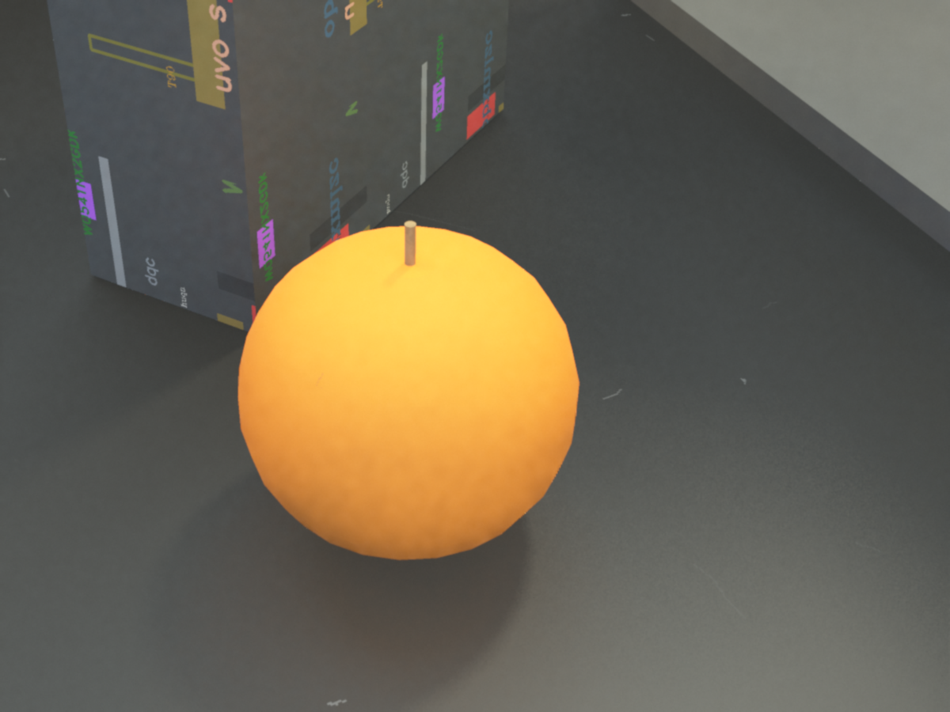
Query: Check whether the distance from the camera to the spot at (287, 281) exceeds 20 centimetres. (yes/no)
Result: yes
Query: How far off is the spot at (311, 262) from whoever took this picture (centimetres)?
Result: 32.4 centimetres
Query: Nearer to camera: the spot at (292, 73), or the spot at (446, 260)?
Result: the spot at (446, 260)
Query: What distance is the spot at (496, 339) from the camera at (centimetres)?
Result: 30.5 centimetres
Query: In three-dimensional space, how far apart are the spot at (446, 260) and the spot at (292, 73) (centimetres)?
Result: 9.7 centimetres
